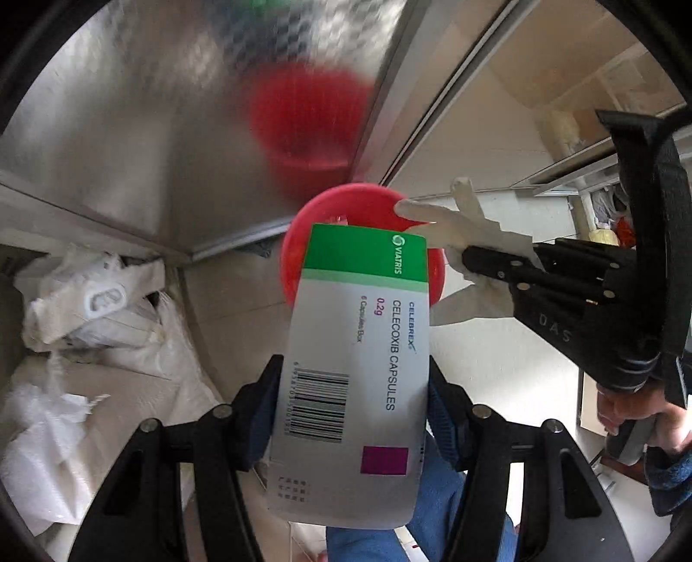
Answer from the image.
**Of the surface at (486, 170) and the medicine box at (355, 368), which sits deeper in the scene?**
Looks like the surface at (486, 170).

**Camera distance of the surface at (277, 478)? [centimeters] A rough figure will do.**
Somewhere near 7 cm.

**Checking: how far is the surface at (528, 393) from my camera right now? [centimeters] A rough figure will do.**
It's roughly 57 cm from the lens.

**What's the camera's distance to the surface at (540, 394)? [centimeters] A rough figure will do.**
Looks like 58 cm.

